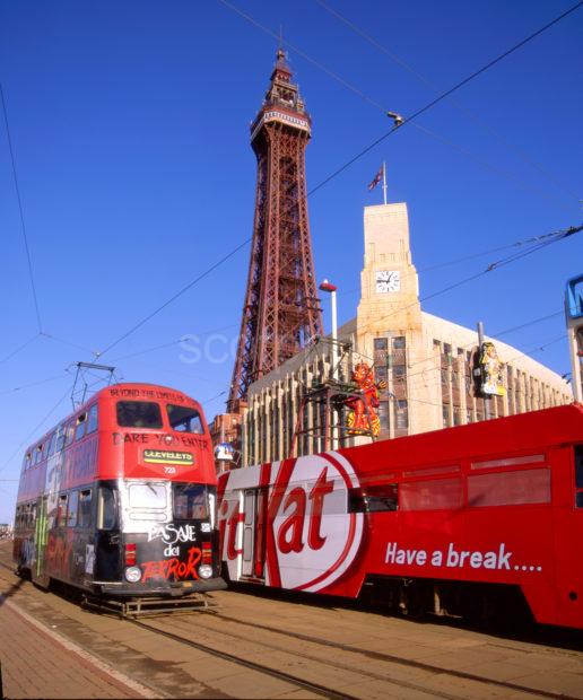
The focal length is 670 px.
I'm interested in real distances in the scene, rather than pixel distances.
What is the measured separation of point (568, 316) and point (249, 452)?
163ft

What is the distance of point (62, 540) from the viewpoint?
52.2ft

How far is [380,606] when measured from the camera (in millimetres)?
14438

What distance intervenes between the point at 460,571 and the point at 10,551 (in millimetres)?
44612

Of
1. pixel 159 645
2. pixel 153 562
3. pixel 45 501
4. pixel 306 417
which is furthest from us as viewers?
pixel 306 417

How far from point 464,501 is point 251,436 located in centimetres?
5125

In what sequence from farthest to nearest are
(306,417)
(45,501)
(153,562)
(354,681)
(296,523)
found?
(306,417) → (45,501) → (296,523) → (153,562) → (354,681)

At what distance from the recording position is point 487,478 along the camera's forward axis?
11.1 meters

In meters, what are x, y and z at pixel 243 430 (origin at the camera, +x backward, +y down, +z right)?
(-63.16, 7.59, -4.51)

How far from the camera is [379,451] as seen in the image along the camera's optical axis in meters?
13.5

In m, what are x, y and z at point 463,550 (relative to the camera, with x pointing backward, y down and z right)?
(-11.28, 3.36, 2.89)

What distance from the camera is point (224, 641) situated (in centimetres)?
1019

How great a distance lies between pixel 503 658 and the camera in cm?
897

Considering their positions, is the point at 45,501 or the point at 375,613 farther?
the point at 45,501

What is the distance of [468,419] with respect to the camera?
151ft

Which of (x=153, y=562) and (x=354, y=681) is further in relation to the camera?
(x=153, y=562)

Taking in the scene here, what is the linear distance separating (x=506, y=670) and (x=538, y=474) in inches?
123

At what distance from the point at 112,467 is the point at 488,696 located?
8472 millimetres

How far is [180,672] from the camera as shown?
320 inches

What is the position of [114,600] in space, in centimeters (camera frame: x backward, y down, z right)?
(-1416, 527, -372)

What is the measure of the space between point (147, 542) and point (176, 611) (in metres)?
1.58

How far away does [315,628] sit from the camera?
1172 centimetres

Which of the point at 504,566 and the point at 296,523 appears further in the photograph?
the point at 296,523
